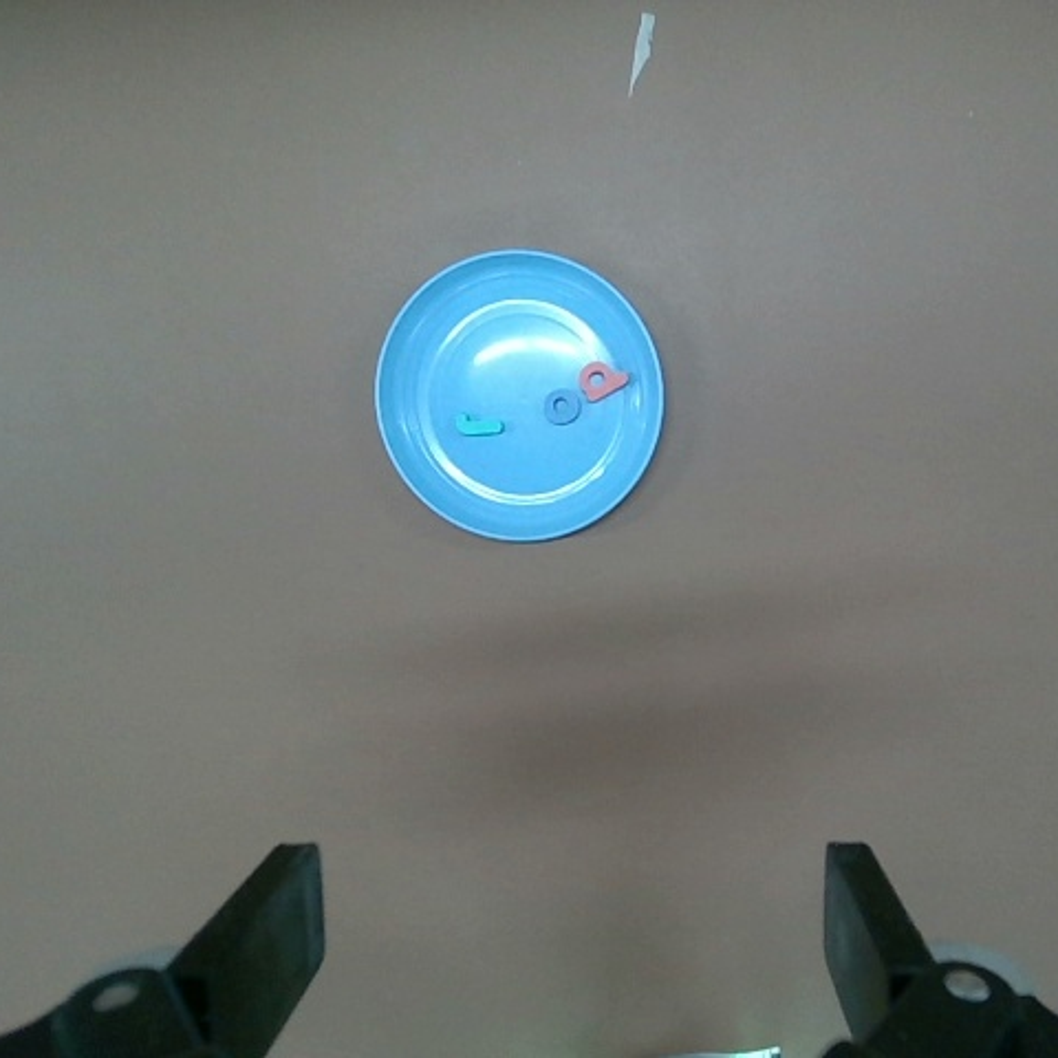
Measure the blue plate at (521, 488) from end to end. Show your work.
Real size ≈ 19.8 cm
Edges: (520, 252), (520, 541)
Size in pixels = 541 − 252 = 289 px
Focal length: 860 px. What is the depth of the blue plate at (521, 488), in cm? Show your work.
Depth = focal length × real size / size in pixels = 860 × 19.8 / 289 = 58.9 cm
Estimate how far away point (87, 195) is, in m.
0.59
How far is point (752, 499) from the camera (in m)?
0.62
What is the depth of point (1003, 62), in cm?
57.7
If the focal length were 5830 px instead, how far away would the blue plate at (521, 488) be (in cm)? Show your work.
Depth = focal length × real size / size in pixels = 5830 × 19.8 / 289 = 399.4 cm
